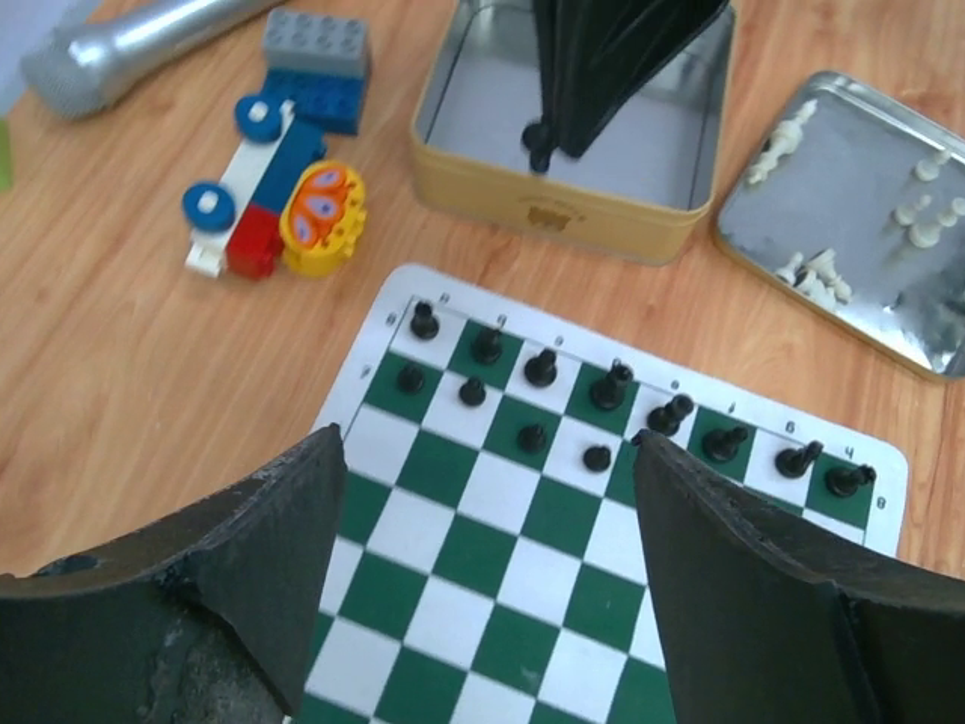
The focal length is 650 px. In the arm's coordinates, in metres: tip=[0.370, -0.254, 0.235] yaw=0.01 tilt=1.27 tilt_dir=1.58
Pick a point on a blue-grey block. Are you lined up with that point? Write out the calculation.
Blue-grey block: at (312, 44)
Spot straight below the gripper: (485, 552)
Gap right in the image ≈ -0.115 m
Gap up in the image ≈ 0.308 m
Image right, in the arm's axes = (cos(yaw), sin(yaw)) = (cos(0.01), sin(0.01)) = (1.000, 0.010)
Image up, in the arm's axes = (-sin(yaw), cos(yaw)) = (-0.010, 1.000)
Move = gap right * image right + gap up * image up = -0.115 * (1.000, 0.010) + 0.308 * (-0.010, 1.000) = (-0.118, 0.307) m
Target = tip + move = (0.370, -0.254) + (-0.118, 0.307) = (0.252, 0.053) m
Length of the move = sqrt((-0.118)^2 + 0.307^2) = 0.329 m
Lined up (within 0.02 m)? 0.329 >= 0.02, so no
